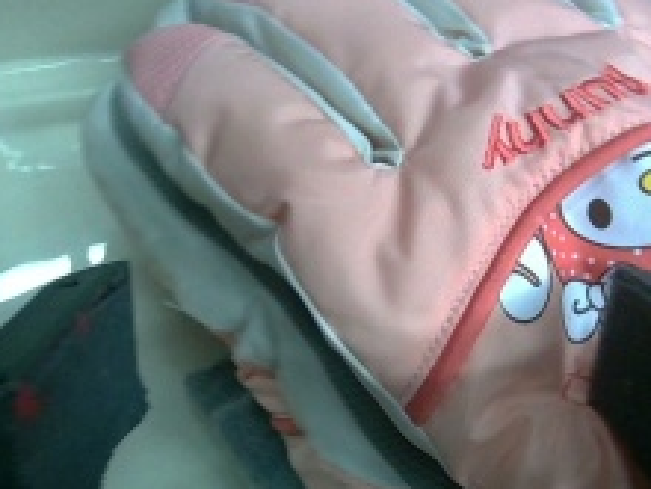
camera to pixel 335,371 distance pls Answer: 0.109m
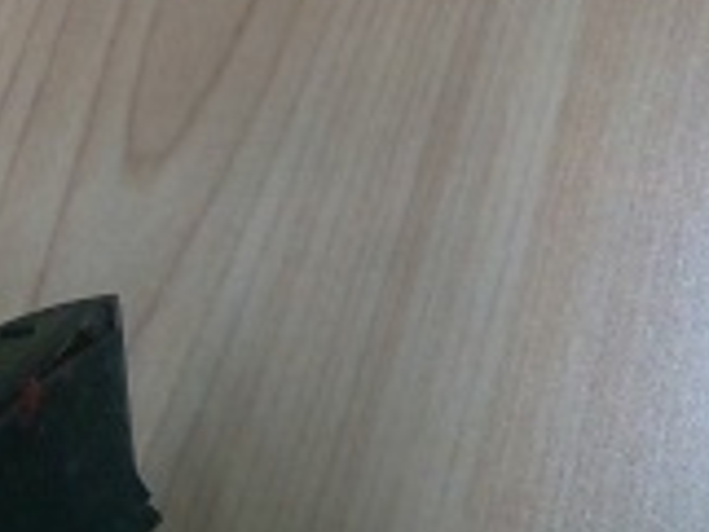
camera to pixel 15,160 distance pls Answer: 0.120m
